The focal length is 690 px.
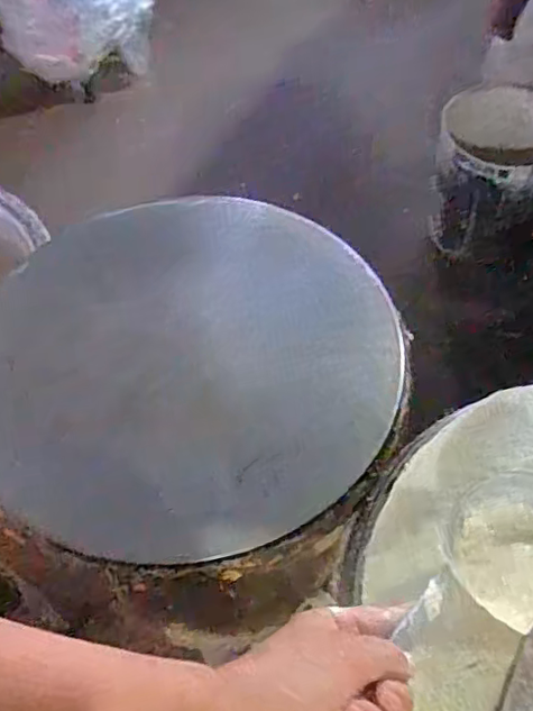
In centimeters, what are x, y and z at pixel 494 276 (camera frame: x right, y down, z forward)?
(59.2, -20.4, 177.3)

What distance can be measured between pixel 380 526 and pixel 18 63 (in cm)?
235.5

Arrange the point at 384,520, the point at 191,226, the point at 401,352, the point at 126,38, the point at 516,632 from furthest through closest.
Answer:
the point at 126,38
the point at 191,226
the point at 401,352
the point at 384,520
the point at 516,632

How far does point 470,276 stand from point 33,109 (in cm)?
164.0

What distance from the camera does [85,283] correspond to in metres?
0.714

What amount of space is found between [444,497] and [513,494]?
0.181 ft

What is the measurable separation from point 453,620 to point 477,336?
143.8 centimetres

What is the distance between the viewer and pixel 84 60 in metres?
2.285

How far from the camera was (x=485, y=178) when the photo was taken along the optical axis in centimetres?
170.6

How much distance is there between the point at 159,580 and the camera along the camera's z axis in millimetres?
534

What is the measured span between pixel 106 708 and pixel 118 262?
0.495 meters

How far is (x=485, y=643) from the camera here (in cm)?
45.7

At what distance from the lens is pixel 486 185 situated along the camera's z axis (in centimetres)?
171.5

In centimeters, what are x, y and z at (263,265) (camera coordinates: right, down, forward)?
(-0.3, -8.7, 68.2)

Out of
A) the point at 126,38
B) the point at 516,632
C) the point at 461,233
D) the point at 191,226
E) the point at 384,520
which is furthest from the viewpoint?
the point at 126,38

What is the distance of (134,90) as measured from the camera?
2305 millimetres

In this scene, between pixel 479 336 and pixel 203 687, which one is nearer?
pixel 203 687

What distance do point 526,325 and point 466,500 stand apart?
54.04 inches

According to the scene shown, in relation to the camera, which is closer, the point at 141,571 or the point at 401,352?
the point at 141,571

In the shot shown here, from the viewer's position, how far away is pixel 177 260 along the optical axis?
2.266ft

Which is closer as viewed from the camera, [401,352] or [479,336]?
[401,352]

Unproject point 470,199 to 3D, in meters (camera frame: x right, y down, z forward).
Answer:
(0.519, -0.394, 1.748)

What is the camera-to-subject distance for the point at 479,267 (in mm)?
1793
